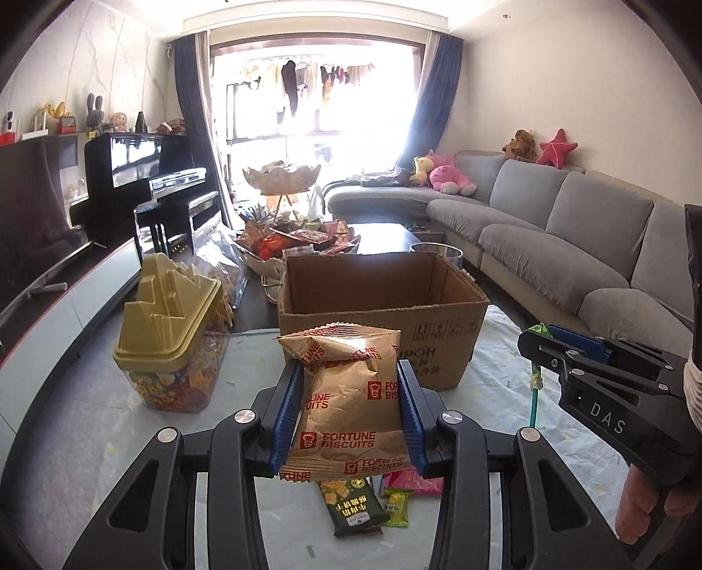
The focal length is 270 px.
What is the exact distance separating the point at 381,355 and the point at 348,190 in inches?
77.89

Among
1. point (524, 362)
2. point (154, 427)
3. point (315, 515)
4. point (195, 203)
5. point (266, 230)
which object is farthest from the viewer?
point (195, 203)

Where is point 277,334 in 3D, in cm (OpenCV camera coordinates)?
(-12.3, 6.3, 46.2)

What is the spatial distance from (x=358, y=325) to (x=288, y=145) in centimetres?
436.2

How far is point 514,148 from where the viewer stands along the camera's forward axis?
161.4 centimetres

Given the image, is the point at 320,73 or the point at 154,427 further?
the point at 320,73

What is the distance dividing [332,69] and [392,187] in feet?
6.54

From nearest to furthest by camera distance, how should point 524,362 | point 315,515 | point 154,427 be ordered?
point 315,515, point 154,427, point 524,362

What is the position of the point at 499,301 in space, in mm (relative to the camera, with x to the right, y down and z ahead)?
(848, 15, 1343)

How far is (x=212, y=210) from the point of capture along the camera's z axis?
7.058ft

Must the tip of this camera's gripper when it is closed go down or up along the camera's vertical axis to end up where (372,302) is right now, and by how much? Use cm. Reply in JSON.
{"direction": "up", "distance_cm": 2.9}

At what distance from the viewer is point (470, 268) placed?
1544mm

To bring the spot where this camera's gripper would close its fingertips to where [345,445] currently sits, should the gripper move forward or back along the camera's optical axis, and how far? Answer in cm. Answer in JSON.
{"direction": "back", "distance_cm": 4.2}

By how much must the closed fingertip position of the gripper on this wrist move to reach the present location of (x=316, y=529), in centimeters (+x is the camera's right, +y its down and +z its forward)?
(-3.1, 18.9, 5.9)

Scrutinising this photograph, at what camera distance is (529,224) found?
143.5cm

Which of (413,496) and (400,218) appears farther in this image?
(400,218)

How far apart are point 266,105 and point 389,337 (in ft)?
12.51

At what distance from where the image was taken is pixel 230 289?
54.7cm

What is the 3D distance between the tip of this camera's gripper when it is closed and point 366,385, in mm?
33

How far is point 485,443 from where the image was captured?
0.06 metres

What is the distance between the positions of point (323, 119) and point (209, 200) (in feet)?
8.22

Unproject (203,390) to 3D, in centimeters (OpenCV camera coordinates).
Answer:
(-19.6, 12.4, 31.4)

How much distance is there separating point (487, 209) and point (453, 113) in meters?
1.57

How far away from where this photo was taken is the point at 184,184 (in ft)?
5.42

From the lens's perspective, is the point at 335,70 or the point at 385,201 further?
the point at 335,70

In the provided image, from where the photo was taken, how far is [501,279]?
1.18 m

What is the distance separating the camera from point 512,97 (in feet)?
5.16
